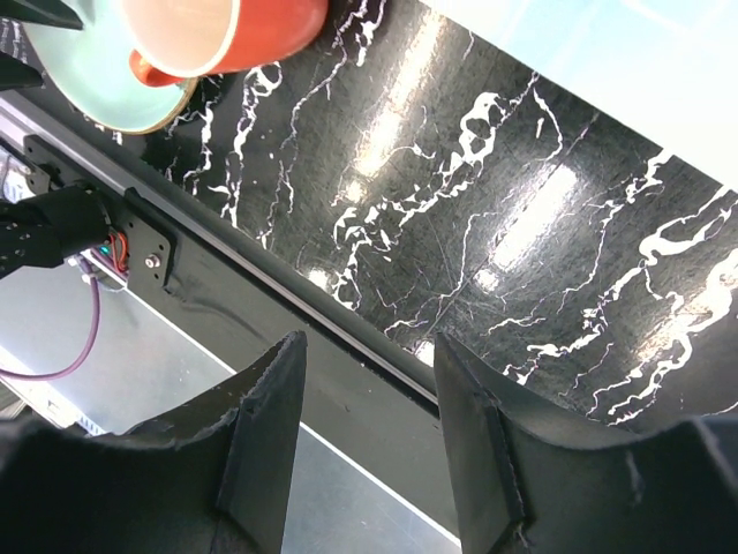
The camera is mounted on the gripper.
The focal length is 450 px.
From the camera's view, the hand is located, with respect to the cup @ [186, 39], on the right.
Best lateral move for the gripper to clear the plate @ [85, 62]: right.
Pushing the cup @ [186, 39] to the plate @ [85, 62] moves it, in depth from the camera, farther
